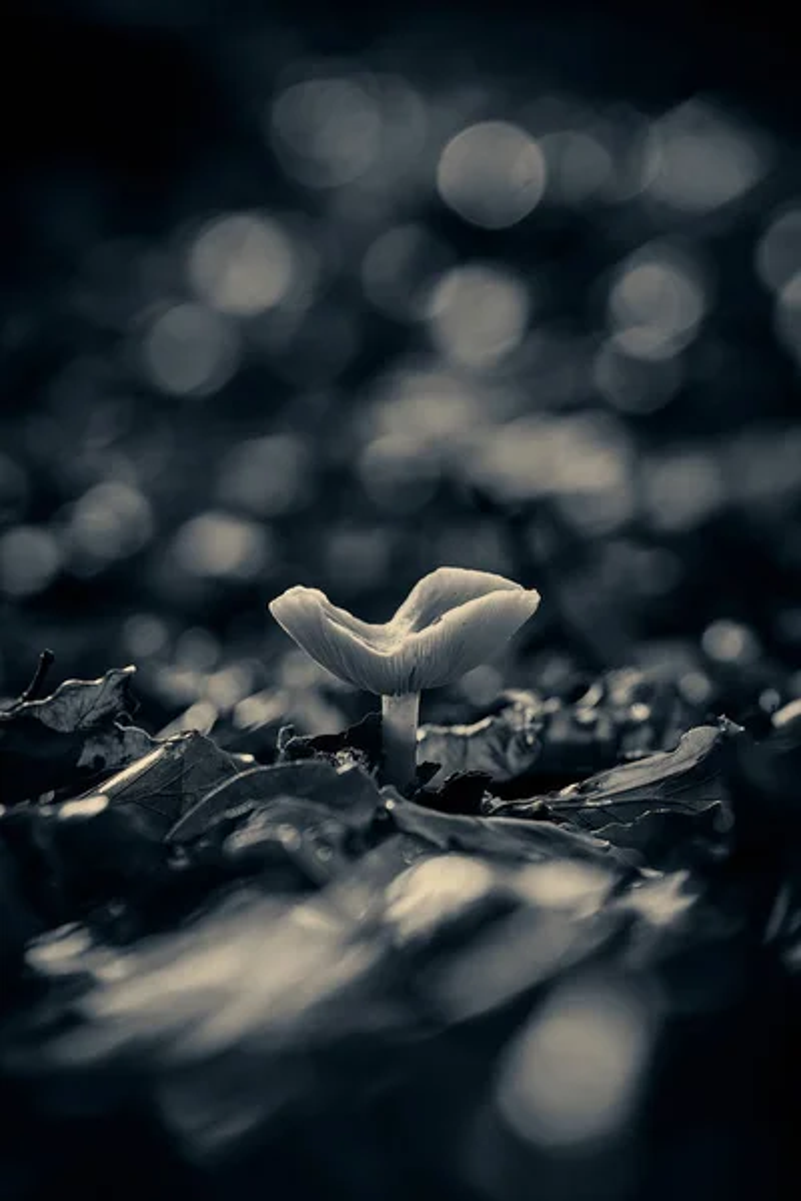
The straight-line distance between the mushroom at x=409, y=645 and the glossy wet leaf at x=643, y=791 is 53 mm.
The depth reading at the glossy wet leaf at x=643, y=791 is 361 mm.
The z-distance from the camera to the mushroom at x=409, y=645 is 351 mm.
